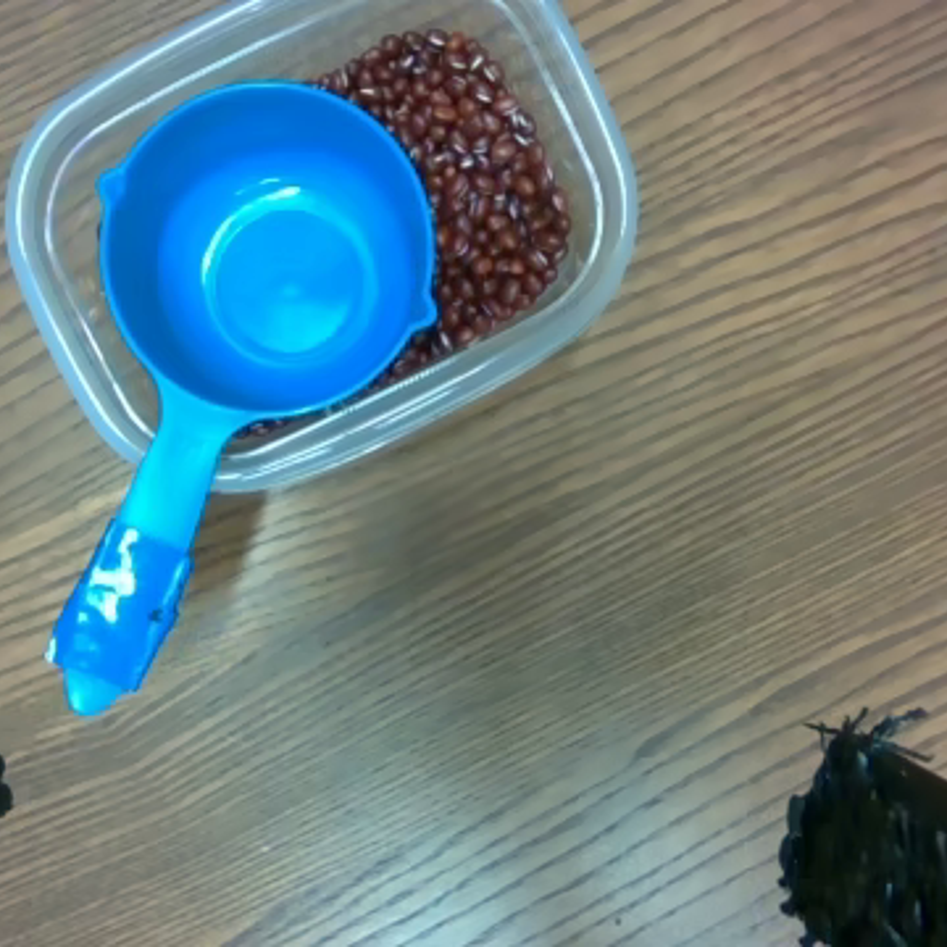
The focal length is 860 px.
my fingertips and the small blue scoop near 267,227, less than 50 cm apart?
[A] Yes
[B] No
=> A
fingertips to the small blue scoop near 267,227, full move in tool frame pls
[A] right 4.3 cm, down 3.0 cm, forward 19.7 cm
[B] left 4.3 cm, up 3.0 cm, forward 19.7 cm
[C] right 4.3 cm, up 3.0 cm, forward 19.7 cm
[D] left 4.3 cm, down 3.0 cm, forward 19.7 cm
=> B
